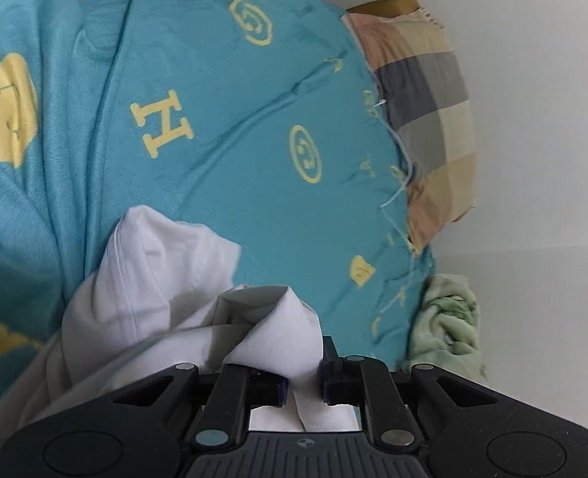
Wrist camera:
Which object lies further away from the lens, the teal bedspread @ <235, 100> or the crumpled green cloth @ <448, 318>?

The crumpled green cloth.

How far is the white garment @ <141, 280> from where the picture was taken?

Approx. 13.9 cm.

Work out which of the spot at <355, 41> and the checked pillow @ <425, 97> is closer to the camera.

The spot at <355, 41>.

Work out how far the spot at <121, 148> is from the camera's viewpoint.

Approx. 17.2 cm.

